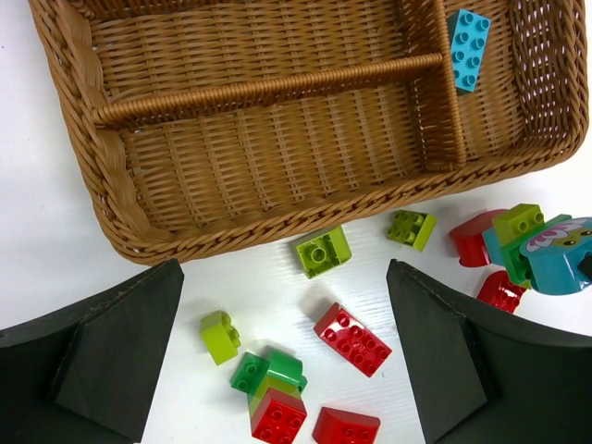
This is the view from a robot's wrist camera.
**I'd like the distance from the camera to the brown wicker tray near (277, 220). Give it in centimetres. Just the number.**
25.9

**How far does the tiny yellow-green cube near (221, 337) sit from the brown wicker tray near (277, 220)? Give it in centimetres. Just the number.**
10.9

**Which object has the greater depth, the tiny yellow-green cube near (221, 337) or the surface at (78, 28)?**
tiny yellow-green cube near (221, 337)

**depth from camera for the long red brick near (352, 338)
Give it in centimetres. Just the number.**
30.6

